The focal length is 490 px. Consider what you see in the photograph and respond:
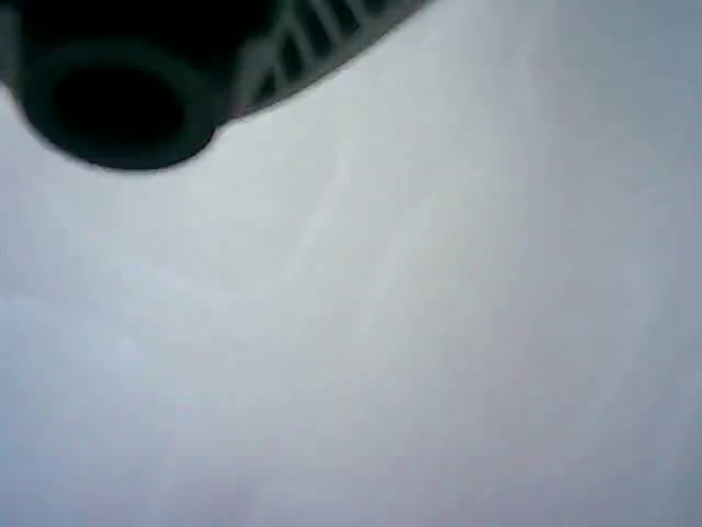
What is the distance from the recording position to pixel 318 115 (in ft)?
0.709

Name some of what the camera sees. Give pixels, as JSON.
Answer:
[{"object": "black tubular sleeve", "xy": [115, 104]}]

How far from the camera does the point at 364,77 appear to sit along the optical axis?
214 millimetres
